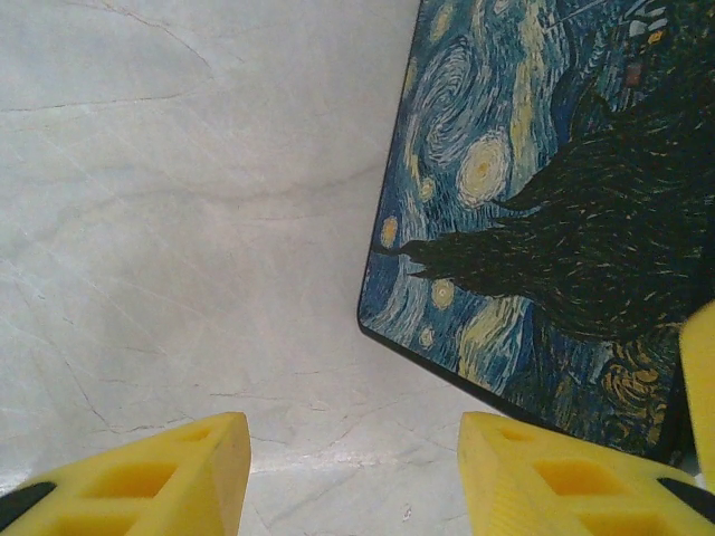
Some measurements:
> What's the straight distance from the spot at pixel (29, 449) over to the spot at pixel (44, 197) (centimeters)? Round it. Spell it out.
twelve centimetres
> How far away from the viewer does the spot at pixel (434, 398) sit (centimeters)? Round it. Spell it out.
twenty-nine centimetres
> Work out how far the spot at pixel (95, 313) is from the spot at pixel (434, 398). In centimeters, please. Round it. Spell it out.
twenty-one centimetres
